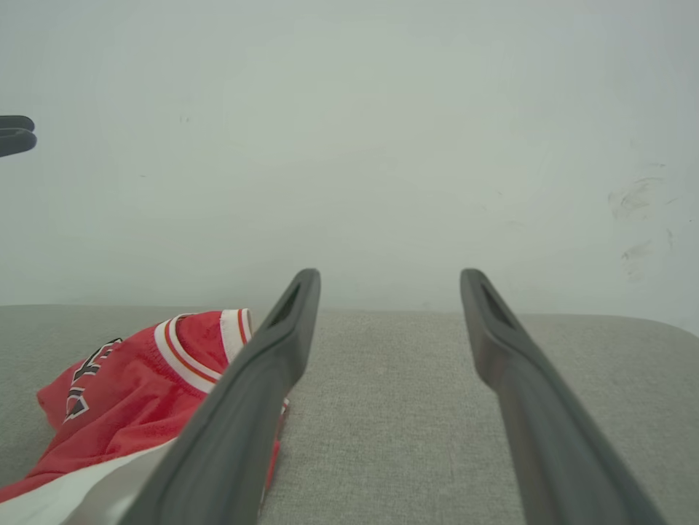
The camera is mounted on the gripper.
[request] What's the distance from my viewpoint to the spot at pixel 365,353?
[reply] Its depth is about 0.372 m.
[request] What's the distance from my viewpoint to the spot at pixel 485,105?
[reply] Its depth is about 0.516 m.
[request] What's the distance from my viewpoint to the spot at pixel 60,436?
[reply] Its depth is about 0.239 m.
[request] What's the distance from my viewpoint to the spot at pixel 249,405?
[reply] Its depth is about 0.070 m.
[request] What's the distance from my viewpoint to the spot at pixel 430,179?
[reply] Its depth is about 0.571 m.
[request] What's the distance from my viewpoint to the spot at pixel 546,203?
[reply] Its depth is about 0.548 m.
